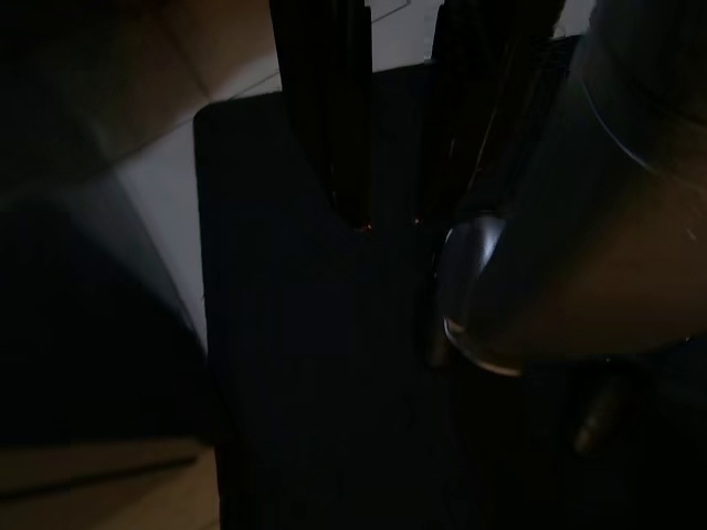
Tell me how far into the scene the point at x=219, y=462 sits, measured from the camera. Tell me briefly.
Answer:
Roughly 550 millimeters from the viewpoint.
Can you tell how far the point at x=263, y=396 is from the camera? Tell me briefly.
Answer:
Looks like 578 millimeters.
which one is more distant the point at x=402, y=435 or the point at x=157, y=87
Answer in a sentence.
Answer:
It would be the point at x=157, y=87.
The point at x=350, y=392 or the point at x=201, y=89: which one is nearer the camera? Answer in a sentence.
Answer:
It's the point at x=350, y=392.
